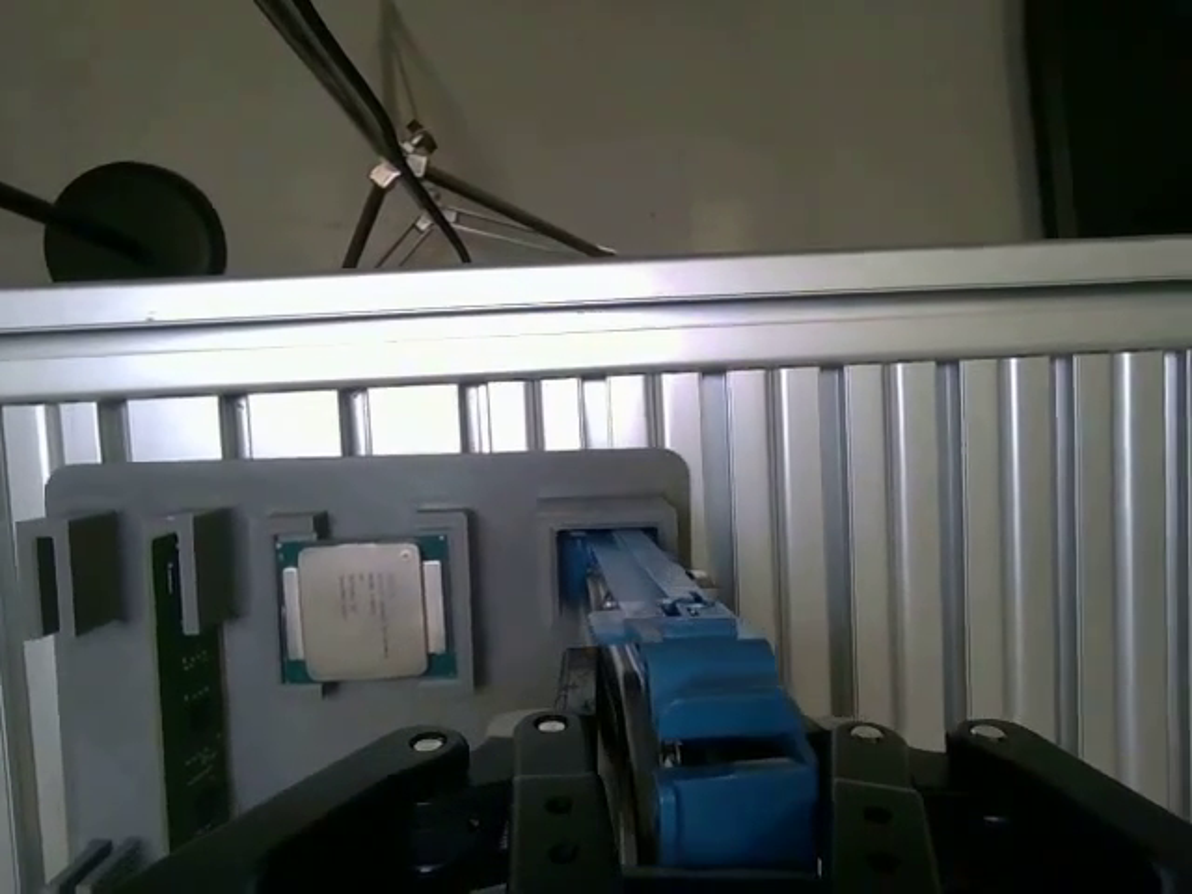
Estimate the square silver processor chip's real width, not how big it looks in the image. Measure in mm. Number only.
39

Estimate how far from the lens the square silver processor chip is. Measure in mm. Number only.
236

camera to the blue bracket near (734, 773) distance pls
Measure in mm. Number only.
100

